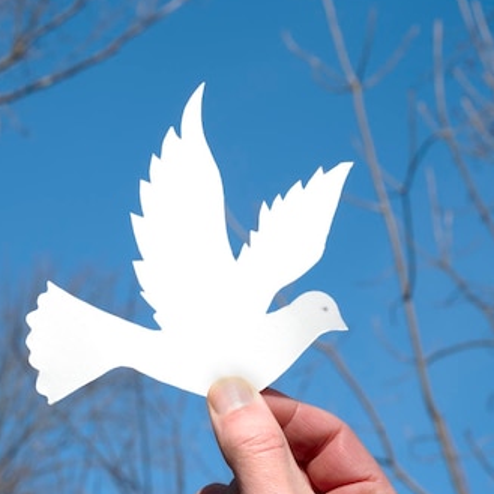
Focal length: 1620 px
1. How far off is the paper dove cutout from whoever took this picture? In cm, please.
76.8
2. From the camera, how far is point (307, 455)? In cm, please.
81.5
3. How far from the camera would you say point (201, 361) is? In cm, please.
76.6
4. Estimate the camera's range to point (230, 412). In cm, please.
73.3
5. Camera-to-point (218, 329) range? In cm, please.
76.4
